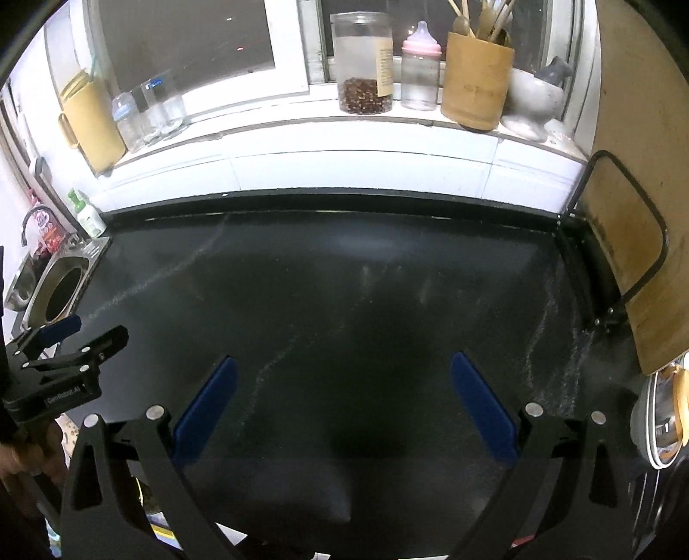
Operator: If I'm looking through this camera, how far away is the pink-capped baby bottle @ (420, 64)?
Robot: Along the camera's viewing axis, the pink-capped baby bottle @ (420, 64) is 10.9 inches out.
Operator: I want to know how far the utensil holder @ (476, 73) is from the camera.
Robot: The utensil holder @ (476, 73) lies at roughly 9.0 inches from the camera.
Operator: Estimate depth: the mortar @ (536, 99).
Robot: The depth at the mortar @ (536, 99) is 9.5 inches.
